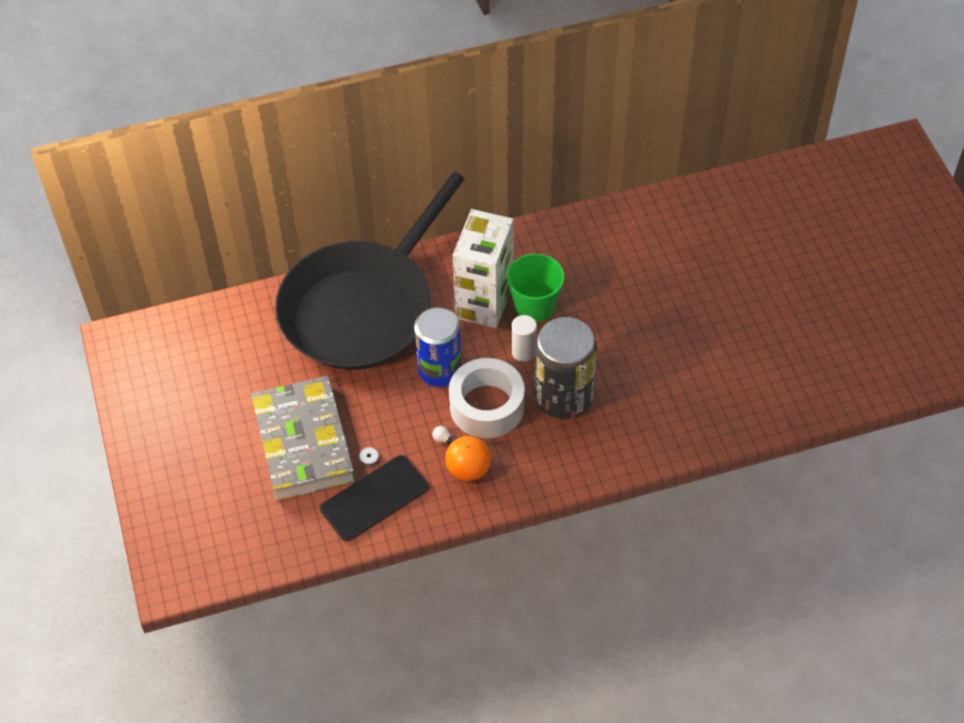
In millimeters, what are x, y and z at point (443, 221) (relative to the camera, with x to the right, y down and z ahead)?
(-71, -261, 3080)

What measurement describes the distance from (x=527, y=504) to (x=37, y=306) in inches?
55.63

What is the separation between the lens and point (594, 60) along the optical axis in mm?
2849

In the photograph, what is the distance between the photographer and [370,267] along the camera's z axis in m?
2.619

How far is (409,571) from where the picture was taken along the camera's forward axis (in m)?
3.004

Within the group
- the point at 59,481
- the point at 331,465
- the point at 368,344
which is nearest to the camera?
the point at 331,465

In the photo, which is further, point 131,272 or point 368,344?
point 131,272

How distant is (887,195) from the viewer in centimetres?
269.9

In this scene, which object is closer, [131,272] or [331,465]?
[331,465]

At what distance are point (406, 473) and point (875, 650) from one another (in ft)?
3.301

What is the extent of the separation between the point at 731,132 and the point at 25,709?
1.657m

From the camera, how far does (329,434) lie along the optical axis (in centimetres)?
241.7

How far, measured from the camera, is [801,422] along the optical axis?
245.4 centimetres

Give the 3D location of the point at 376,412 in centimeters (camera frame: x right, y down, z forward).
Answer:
(-15.9, 7.7, 247.5)

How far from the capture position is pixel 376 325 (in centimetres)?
256.2

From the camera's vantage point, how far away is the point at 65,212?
108.72 inches

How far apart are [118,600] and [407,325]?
84.1cm
